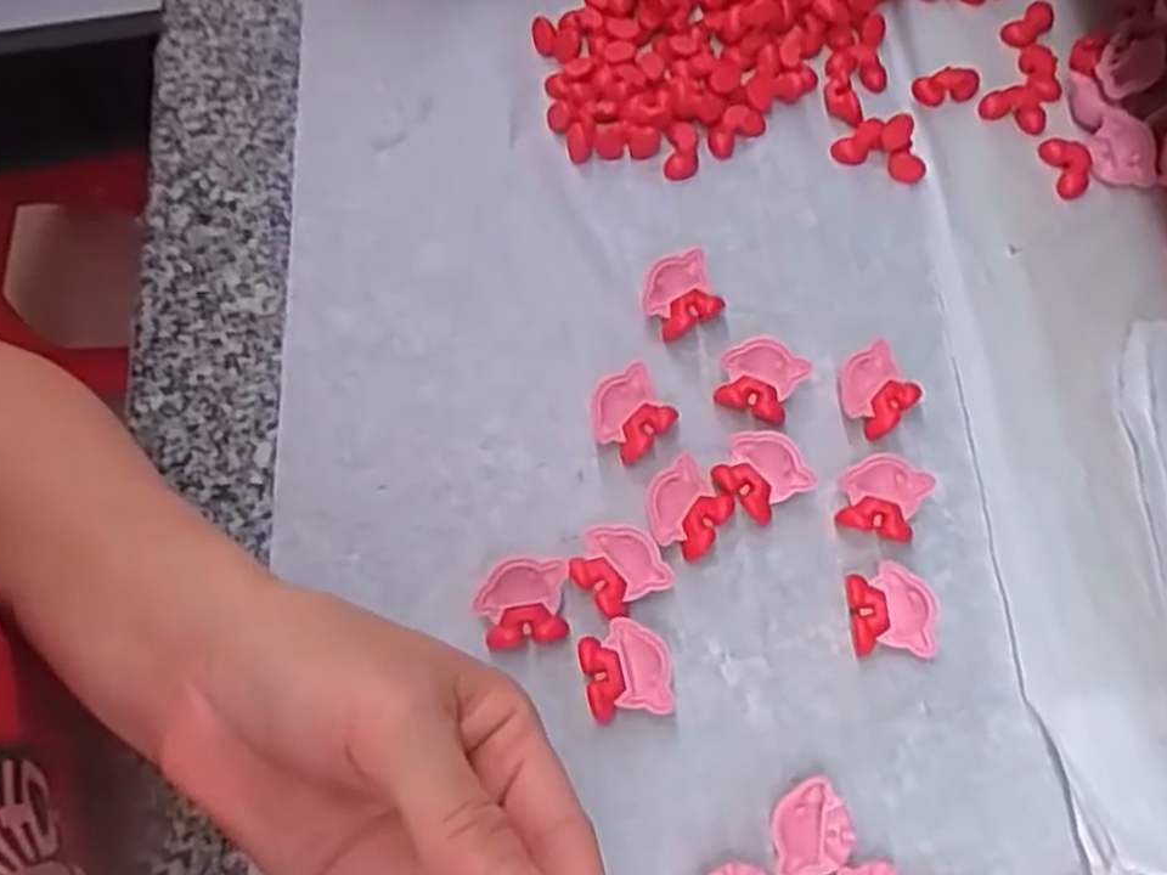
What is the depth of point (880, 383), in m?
0.405
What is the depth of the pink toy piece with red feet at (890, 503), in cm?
39.6
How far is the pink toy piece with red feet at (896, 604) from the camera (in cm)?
38.0
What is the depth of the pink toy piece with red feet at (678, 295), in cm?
42.3
